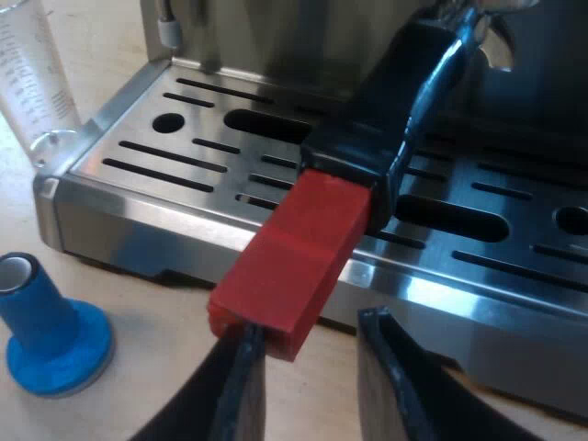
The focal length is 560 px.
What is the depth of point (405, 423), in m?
0.074
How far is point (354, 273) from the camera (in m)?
0.256
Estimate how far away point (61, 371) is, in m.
0.269
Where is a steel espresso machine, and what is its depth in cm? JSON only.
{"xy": [170, 179], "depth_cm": 29.9}
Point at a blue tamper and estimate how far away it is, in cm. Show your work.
Location: (60, 344)
Edges: (9, 327), (104, 314)
Span in the image = sqrt((104 - 9)^2 + (327 - 314)^2) = 96 px
True span ≈ 4.9 cm
Depth = focal length * true span / span in the image = 560 * 4.9 / 96 = 28.6 cm
